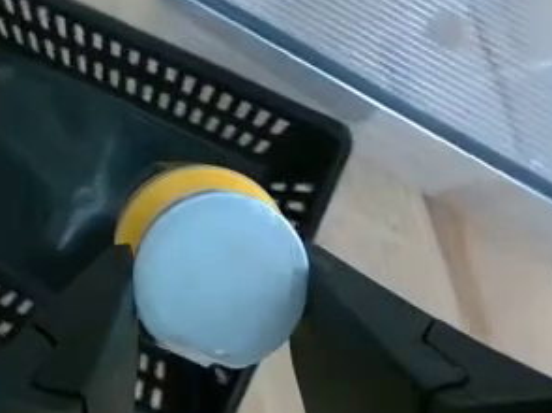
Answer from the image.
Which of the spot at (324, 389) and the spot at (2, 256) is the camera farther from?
Given the spot at (324, 389) and the spot at (2, 256), the farther one from the lens is the spot at (2, 256).

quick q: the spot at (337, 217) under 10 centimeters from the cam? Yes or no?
no

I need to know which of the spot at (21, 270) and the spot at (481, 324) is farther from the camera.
In this photo, of the spot at (21, 270) and the spot at (481, 324), the more distant one is the spot at (481, 324).

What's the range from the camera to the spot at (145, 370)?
The camera's distance to the spot at (145, 370) comes out to 21.6 centimeters.

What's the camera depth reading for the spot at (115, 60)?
The spot at (115, 60) has a depth from the camera of 20.8 centimeters.

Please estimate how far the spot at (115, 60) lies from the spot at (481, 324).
Straight-line distance, the spot at (115, 60) to the spot at (481, 324): 17.9 centimeters.

